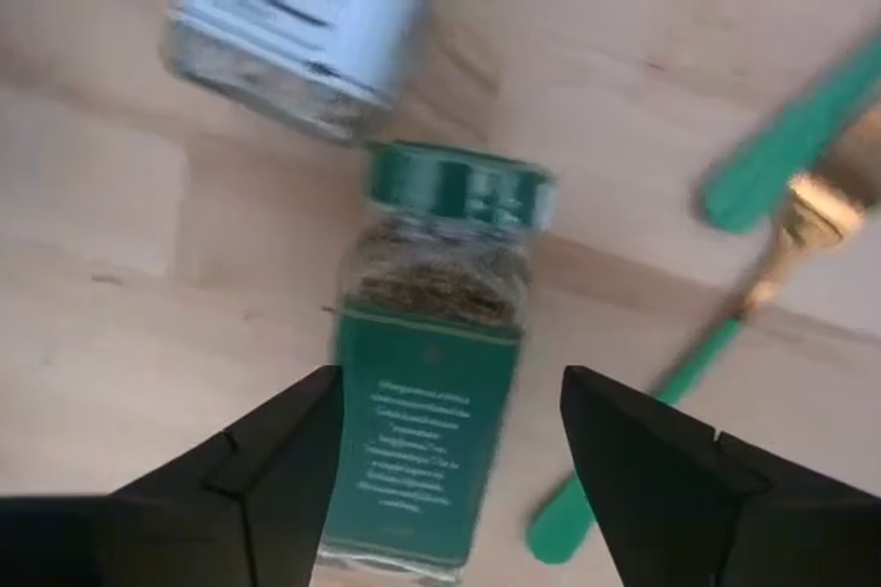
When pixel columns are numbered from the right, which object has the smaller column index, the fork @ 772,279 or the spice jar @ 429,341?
the fork

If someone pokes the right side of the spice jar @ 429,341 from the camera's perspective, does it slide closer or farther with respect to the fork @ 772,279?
farther

